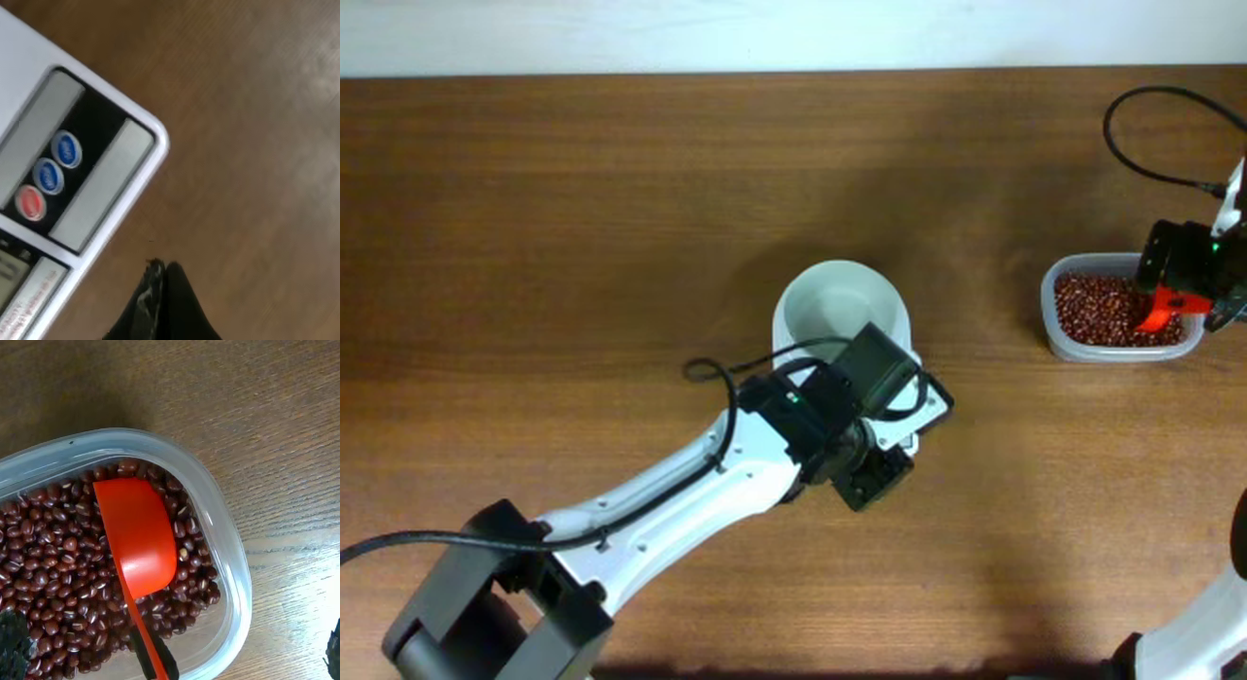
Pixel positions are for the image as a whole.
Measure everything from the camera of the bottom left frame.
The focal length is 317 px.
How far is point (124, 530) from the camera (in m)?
0.138
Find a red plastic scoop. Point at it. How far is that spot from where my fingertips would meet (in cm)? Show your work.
Where the fingertips would meet: pixel (183, 629), depth ≈ 9.5 cm
Red plastic scoop: pixel (136, 545), depth ≈ 13.9 cm
Forward = object depth − fingertip depth = 13.9 − 9.5 = 4.4 cm
Right of the fingertips ≈ -2.1 cm
Down from the fingertips ≈ -2.1 cm
Distance = √(forward² + right² + down²) = √(4.4² + (-2.1)² + (-2.1)²) = 5.3 cm
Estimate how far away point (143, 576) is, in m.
0.143
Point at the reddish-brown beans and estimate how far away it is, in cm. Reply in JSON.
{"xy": [22, 584], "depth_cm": 15.3}
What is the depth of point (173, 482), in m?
0.141
